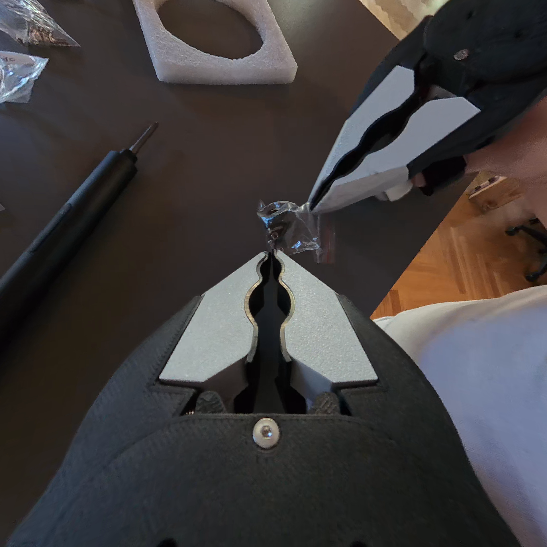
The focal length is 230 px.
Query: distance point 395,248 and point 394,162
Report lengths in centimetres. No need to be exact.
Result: 8 centimetres
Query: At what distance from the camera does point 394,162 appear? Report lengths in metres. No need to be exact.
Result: 0.14 metres
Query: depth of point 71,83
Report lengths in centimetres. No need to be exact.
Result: 16 centimetres
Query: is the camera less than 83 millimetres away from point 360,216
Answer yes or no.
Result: No
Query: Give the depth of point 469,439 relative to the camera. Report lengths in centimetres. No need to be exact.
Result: 14 centimetres
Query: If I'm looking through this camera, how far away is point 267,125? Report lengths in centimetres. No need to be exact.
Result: 19 centimetres
